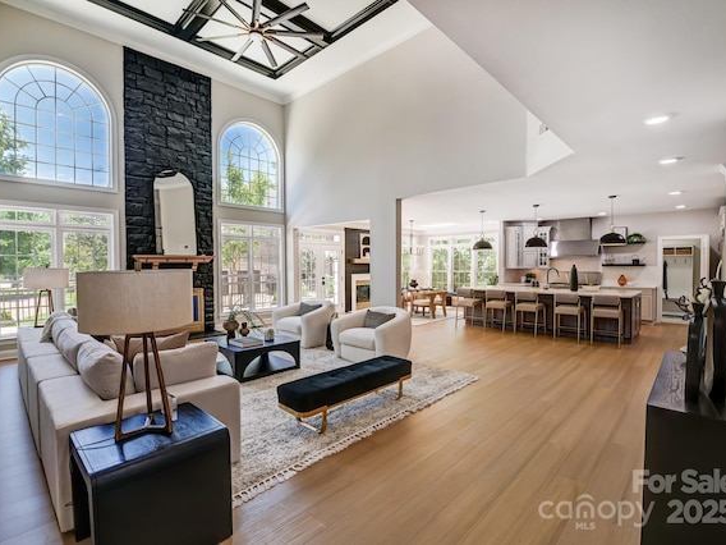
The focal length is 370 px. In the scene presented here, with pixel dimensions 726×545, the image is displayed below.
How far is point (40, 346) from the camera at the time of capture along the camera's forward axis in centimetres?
327

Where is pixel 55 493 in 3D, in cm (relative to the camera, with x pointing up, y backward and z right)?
(-117, -191, -164)

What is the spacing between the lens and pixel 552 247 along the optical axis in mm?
9703

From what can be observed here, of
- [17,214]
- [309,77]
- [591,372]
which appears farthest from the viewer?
[309,77]

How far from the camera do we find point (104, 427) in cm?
184

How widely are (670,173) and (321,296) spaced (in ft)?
23.9

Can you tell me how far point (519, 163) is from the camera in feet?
17.5

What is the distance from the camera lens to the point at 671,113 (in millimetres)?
3061

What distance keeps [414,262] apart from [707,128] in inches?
377

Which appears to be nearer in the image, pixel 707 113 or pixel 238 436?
pixel 238 436

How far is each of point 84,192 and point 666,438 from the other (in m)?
7.84

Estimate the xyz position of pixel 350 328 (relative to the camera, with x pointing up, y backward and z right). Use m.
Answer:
(-0.81, -5.31, -0.18)

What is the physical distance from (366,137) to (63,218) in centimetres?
553

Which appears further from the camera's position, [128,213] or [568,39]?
[128,213]

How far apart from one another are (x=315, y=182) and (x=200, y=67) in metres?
3.29

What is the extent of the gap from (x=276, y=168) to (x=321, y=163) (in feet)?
4.88

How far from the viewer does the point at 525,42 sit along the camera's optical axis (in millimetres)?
2110

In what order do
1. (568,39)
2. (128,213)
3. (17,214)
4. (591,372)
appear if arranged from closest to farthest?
(568,39), (591,372), (17,214), (128,213)

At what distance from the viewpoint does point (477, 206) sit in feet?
25.8

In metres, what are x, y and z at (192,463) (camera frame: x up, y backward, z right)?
(-0.90, -1.72, -0.81)

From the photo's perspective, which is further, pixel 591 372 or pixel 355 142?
pixel 355 142

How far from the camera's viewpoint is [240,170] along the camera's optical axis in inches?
331

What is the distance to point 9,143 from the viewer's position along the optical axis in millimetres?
5493
